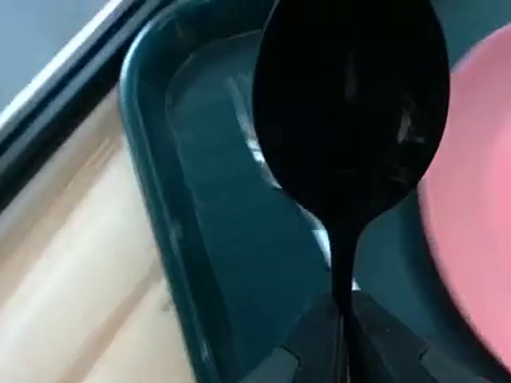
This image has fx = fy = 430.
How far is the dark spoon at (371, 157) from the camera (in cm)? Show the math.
Actual size ≈ 3.7 cm
Edge pixels: (263, 157), (433, 157)
Apparent size = 433 - 263 = 170 px
Depth = focal length * actual size / apparent size = 430 * 3.7 / 170 = 9.4 cm
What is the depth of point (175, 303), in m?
0.195
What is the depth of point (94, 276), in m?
0.223
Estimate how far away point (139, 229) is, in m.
0.231
